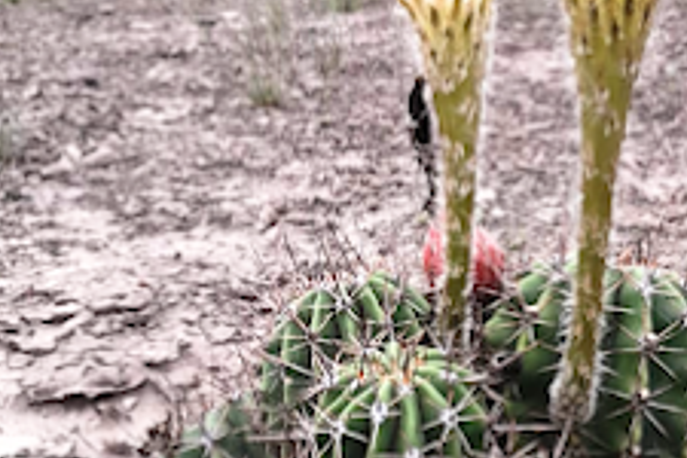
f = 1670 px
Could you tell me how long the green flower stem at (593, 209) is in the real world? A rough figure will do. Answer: 13 cm.
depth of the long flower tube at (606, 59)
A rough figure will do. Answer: 56 cm.
